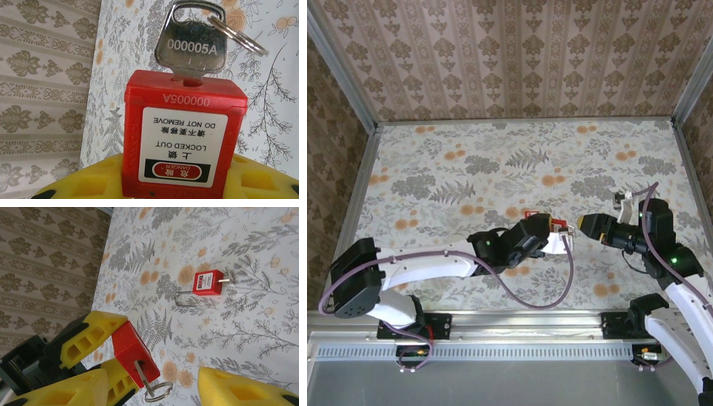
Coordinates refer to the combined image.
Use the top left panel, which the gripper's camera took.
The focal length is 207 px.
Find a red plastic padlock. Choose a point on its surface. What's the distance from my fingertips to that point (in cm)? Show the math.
Where the fingertips would meet: pixel (172, 164), depth ≈ 9.4 cm
Red plastic padlock: pixel (184, 139), depth ≈ 6.7 cm
Ahead = object depth - fingertip depth = 6.7 - 9.4 = -2.7 cm
Right of the fingertips ≈ 0.3 cm
Down from the fingertips ≈ -1.8 cm
Straight-line distance = sqrt(ahead^2 + right^2 + down^2) = sqrt((-2.7)^2 + 0.3^2 + (-1.8)^2) = 3.3 cm
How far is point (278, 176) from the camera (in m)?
0.069
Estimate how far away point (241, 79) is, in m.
0.253
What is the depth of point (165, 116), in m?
0.064
